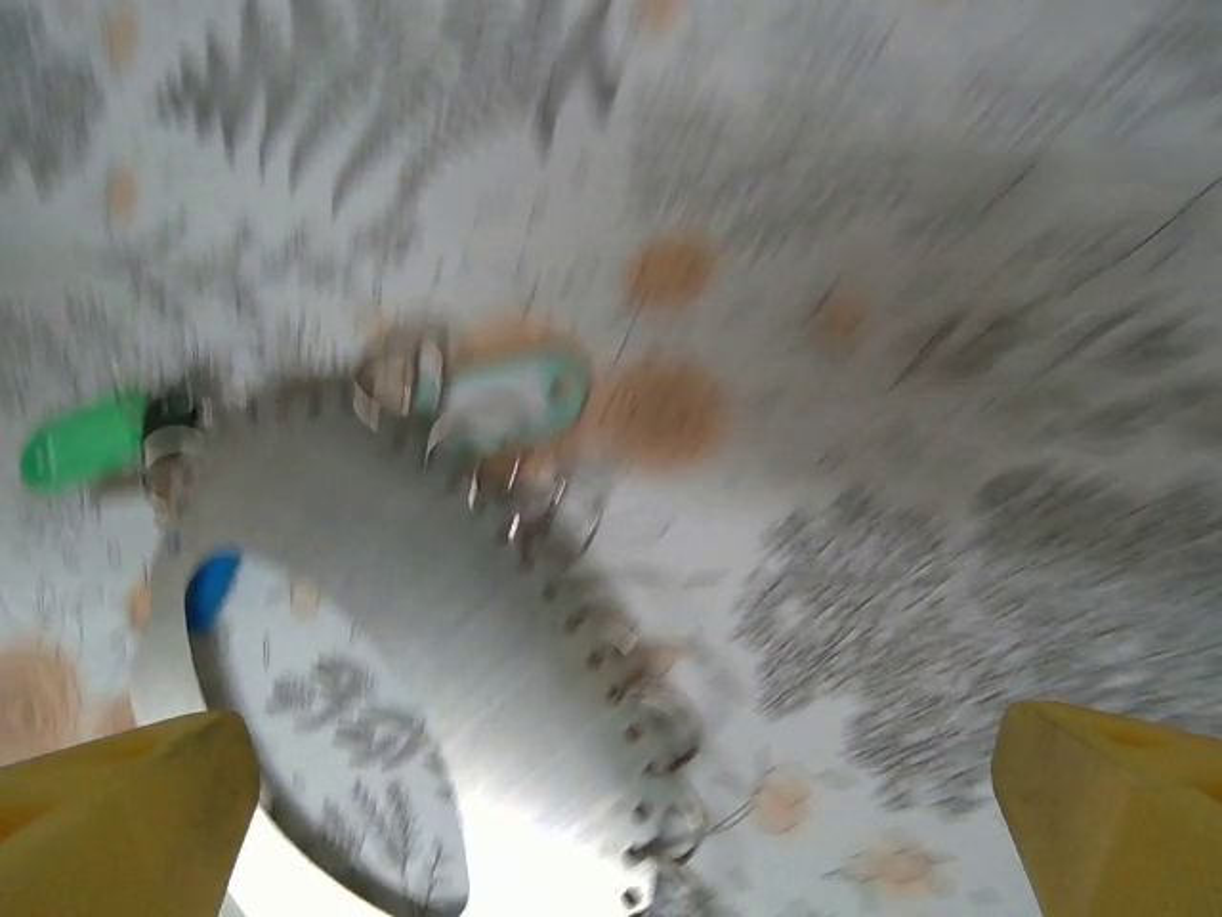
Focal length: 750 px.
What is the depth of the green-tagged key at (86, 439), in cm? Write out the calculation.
True size ≈ 2.3 cm
Edge pixels: (77, 409), (98, 479)
Size in pixels = √((98 − 77)² + (479 − 409)²) = 73 px
Distance = focal length × true size / size in pixels = 750 × 2.3 / 73 = 23.6 cm
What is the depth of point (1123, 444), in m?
0.172
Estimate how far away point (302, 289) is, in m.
0.221
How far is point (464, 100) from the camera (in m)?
0.220
